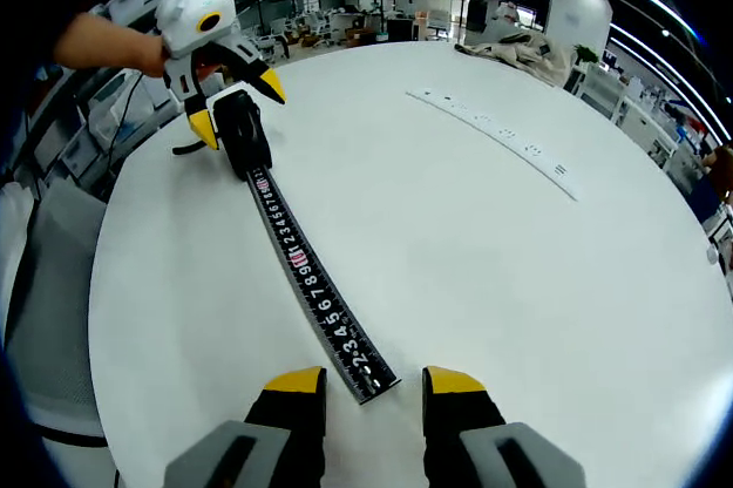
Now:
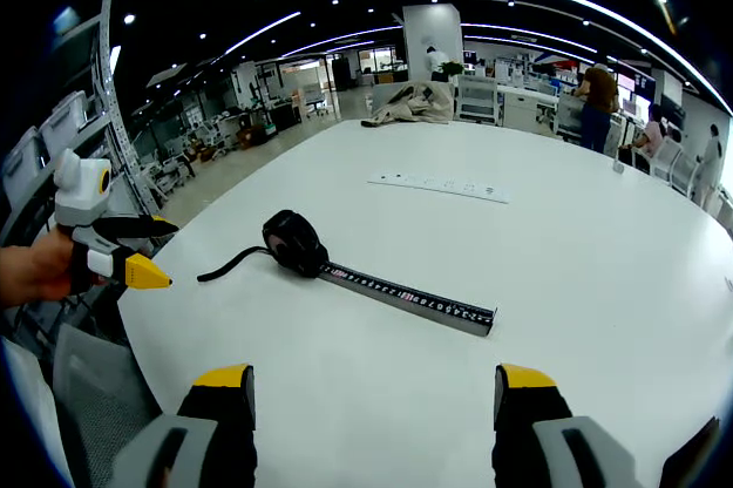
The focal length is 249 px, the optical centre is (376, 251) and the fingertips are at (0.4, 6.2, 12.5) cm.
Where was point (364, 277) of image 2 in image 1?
[279, 203]
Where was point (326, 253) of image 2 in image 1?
[267, 154]
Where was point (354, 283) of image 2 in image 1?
[264, 204]
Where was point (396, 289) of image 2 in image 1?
[297, 239]
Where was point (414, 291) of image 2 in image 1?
[312, 255]
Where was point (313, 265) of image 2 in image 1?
[243, 164]
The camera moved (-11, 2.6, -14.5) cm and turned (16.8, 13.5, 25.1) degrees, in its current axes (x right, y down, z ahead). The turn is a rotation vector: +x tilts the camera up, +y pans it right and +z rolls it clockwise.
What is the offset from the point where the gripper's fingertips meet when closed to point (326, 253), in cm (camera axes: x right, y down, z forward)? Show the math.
Match in image 1: (267, 154)
Lens distortion: too large to triangulate
Depth ≈ 34.6 cm
Right of the camera = (x − centre x) × depth / focal length = (326 − 376) × 34.6 / 249 = -6.9 cm
Down from the camera = (y − centre y) × depth / focal length = (253 − 251) × 34.6 / 249 = 0.3 cm
Offset = (right, down, depth) − fingertips = (-6.9, 0.3, 34.6) − (0.4, 6.2, 12.5) = (-7.3, -5.9, 22.1) cm
Would the fingertips close on that exact spot? no
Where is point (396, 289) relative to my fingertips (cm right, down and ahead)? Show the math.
Match in image 1: (297, 239)
Lens distortion: small
Without the rotation = (297, 239) rotated by (-16.8, -13.5, -25.1) degrees = (241, 370)
Disparity in x = 241 − 396 = -155 px
Pixels from centre = 241 − 376 = -135 px
Depth = (focal length × move right − pixels from centre × move ahead) / disparity = (249 × (-11) − (-135) × (-14.5)) / (-155) = (-2739 − 1957.5) / (-155) = -4696.5 / (-155) = 30.3 cm
Right of the camera = (x − centre x) × depth / focal length = (396 − 376) × 30.3 / 249 = 2.4 cm
Down from the camera = (y − centre y) × depth / focal length = (289 − 251) × 30.3 / 249 = 4.6 cm
Offset = (right, down, depth) − fingertips = (2.4, 4.6, 30.3) − (0.4, 6.2, 12.5) = (2.0, -1.6, 17.8) cm
Would the fingertips close on that exact spot? no
